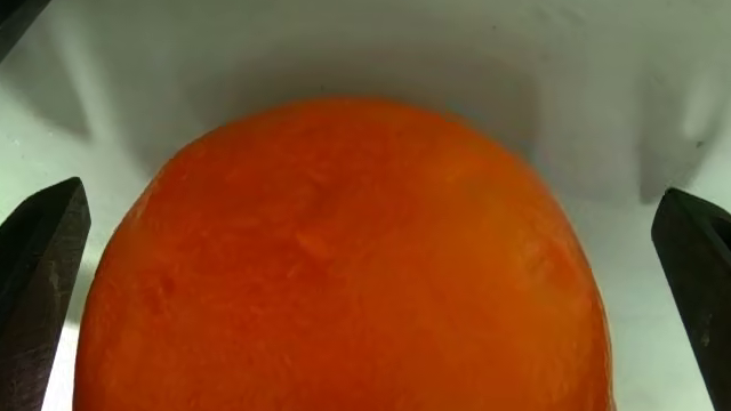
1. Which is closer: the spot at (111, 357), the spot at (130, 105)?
The spot at (111, 357)
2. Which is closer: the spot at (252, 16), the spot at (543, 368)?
The spot at (543, 368)
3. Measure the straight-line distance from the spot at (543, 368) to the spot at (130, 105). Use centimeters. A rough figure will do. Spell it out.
Eight centimetres
